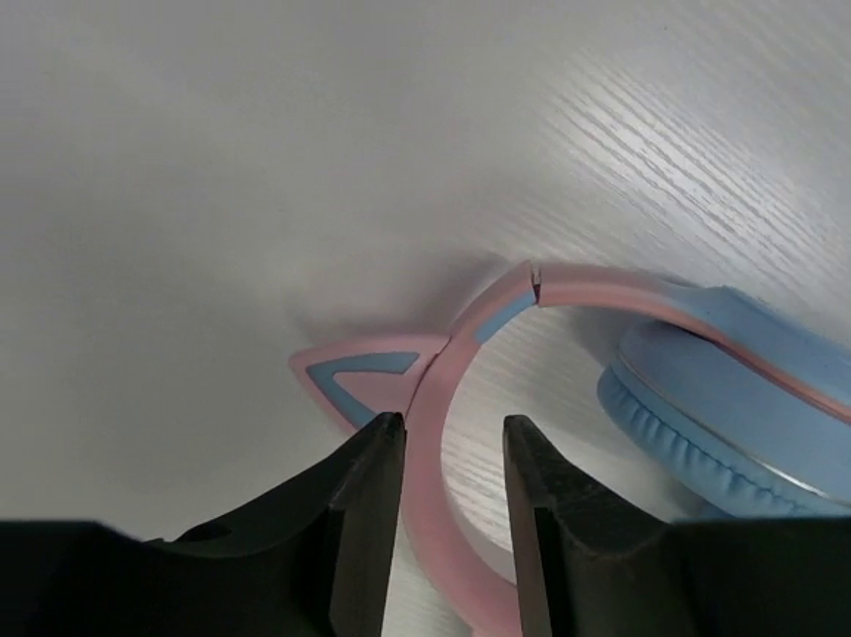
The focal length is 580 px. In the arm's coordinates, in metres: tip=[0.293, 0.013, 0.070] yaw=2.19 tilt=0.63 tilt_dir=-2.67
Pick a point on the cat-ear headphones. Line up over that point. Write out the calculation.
Cat-ear headphones: pixel (766, 415)
Where the gripper would land: (442, 379)
Gap right in the image ≈ 0.082 m
Gap up in the image ≈ 0.000 m
Image right, in the arm's axes = (cos(yaw), sin(yaw)) = (cos(2.19), sin(2.19)) = (-0.580, 0.814)
Image up, in the arm's axes = (-sin(yaw), cos(yaw)) = (-0.814, -0.580)
Move = gap right × image right + gap up × image up = 0.082 × (-0.580, 0.814) + 0.000 × (-0.814, -0.580) = (-0.048, 0.067) m
Goal = tip + move = (0.293, 0.013) + (-0.048, 0.067) = (0.245, 0.080) m
Length of the move = √((-0.048)² + 0.067²) = 0.082 m
Lined up before moving (within 0.02 m)? 0.082 ≥ 0.02, so no
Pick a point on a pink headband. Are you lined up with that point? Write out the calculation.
Pink headband: pixel (418, 390)
Where the gripper would land: (442, 379)
Gap right in the image ≈ -0.009 m
Gap up in the image ≈ -0.004 m
Image right, in the arm's axes = (cos(yaw), sin(yaw)) = (cos(2.19), sin(2.19)) = (-0.580, 0.814)
Image up, in the arm's axes = (-sin(yaw), cos(yaw)) = (-0.814, -0.580)
Move = gap right × image right + gap up × image up = -0.009 × (-0.580, 0.814) + (-0.004) × (-0.814, -0.580) = (0.008, -0.005) m
Goal = tip + move = (0.293, 0.013) + (0.008, -0.005) = (0.301, 0.008) m
Length of the move = √(0.008² + (-0.005)²) = 0.009 m
Lined up (within 0.02 m)? 0.009 < 0.02, so yes
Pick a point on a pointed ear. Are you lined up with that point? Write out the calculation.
Pointed ear: pixel (359, 378)
Where the gripper would land: (442, 379)
Gap right in the image ≈ -0.027 m
Gap up in the image ≈ 0.001 m
Image right, in the arm's axes = (cos(yaw), sin(yaw)) = (cos(2.19), sin(2.19)) = (-0.580, 0.814)
Image up, in the arm's axes = (-sin(yaw), cos(yaw)) = (-0.814, -0.580)
Move = gap right × image right + gap up × image up = -0.027 × (-0.580, 0.814) + 0.001 × (-0.814, -0.580) = (0.015, -0.023) m
Goal = tip + move = (0.293, 0.013) + (0.015, -0.023) = (0.308, -0.010) m
Length of the move = √(0.015² + (-0.023)²) = 0.027 m
Lined up (within 0.02 m)? 0.027 ≥ 0.02, so no
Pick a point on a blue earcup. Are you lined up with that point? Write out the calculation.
Blue earcup: pixel (756, 449)
Where the gripper would land: (442, 379)
Gap right in the image ≈ 0.080 m
Gap up in the image ≈ -0.009 m
Image right, in the arm's axes = (cos(yaw), sin(yaw)) = (cos(2.19), sin(2.19)) = (-0.580, 0.814)
Image up, in the arm's axes = (-sin(yaw), cos(yaw)) = (-0.814, -0.580)
Move = gap right × image right + gap up × image up = 0.080 × (-0.580, 0.814) + (-0.009) × (-0.814, -0.580) = (-0.039, 0.070) m
Goal = tip + move = (0.293, 0.013) + (-0.039, 0.070) = (0.254, 0.083) m
Length of the move = √((-0.039)² + 0.070²) = 0.080 m
Lined up (within 0.02 m)? 0.080 ≥ 0.02, so no
